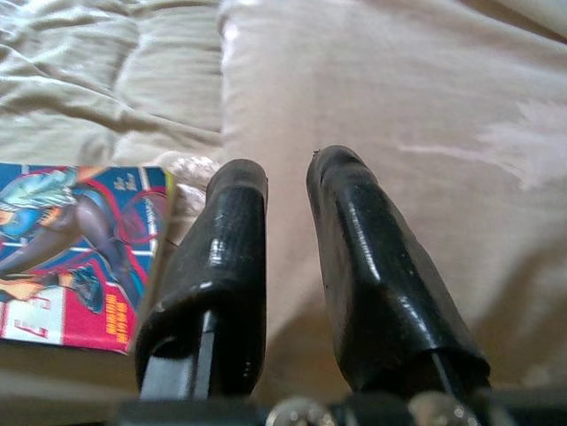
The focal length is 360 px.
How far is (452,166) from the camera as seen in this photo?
0.197m

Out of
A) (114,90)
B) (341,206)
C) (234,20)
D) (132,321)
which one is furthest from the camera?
(114,90)

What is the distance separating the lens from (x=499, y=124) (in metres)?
0.205

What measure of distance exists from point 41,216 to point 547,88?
37.9 cm

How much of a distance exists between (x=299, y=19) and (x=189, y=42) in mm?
208

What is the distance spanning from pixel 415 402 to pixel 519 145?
0.621 ft

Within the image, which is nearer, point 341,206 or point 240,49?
point 341,206

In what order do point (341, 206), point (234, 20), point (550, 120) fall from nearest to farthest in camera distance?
1. point (341, 206)
2. point (550, 120)
3. point (234, 20)

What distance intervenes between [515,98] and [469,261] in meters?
0.108

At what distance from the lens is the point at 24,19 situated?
1.421 feet

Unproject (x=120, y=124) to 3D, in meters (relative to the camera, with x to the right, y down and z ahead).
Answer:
(-0.165, -0.082, 0.355)

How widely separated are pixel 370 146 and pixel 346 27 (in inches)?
3.90

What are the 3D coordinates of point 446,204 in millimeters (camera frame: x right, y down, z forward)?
(87, -1, 189)

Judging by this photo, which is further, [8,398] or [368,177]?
[8,398]

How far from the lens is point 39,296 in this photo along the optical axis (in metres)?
0.261

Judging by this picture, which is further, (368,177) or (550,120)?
(550,120)

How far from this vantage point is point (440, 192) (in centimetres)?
19.2

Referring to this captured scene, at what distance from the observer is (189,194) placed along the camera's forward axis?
30.8 cm

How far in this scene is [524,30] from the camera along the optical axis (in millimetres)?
231

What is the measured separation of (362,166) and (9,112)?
41.9 centimetres

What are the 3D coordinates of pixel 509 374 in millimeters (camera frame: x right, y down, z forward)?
(113, 84, 176)

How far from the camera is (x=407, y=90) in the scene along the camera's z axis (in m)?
0.220

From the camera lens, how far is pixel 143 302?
0.828ft
